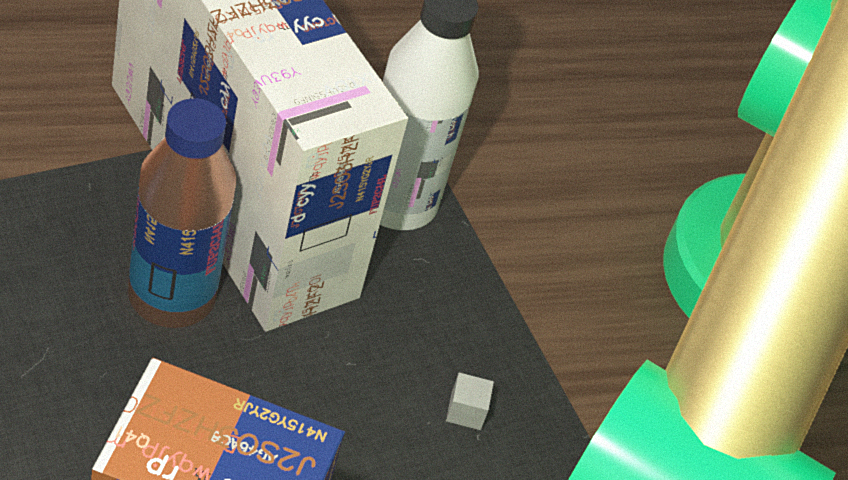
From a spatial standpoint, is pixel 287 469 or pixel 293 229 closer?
pixel 287 469

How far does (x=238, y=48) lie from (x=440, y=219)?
0.700 ft

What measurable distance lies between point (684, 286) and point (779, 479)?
0.270m

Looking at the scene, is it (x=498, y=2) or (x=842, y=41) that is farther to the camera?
(x=498, y=2)

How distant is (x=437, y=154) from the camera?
107.0 cm

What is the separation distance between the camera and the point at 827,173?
851 millimetres

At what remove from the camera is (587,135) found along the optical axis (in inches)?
47.29

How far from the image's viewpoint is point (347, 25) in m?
1.223

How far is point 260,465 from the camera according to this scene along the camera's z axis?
81.0 centimetres

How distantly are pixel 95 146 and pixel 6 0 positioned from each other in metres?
0.133

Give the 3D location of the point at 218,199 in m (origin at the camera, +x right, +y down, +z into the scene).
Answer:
(-0.108, -0.021, 0.970)

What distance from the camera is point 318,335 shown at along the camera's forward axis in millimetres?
1058

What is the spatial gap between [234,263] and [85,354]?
10.1 centimetres

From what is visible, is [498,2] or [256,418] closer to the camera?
[256,418]

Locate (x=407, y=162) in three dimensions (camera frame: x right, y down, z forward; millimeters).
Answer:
(-10, -45, 1073)

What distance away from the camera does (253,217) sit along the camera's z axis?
1.016 m

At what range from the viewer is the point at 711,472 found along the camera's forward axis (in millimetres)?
849
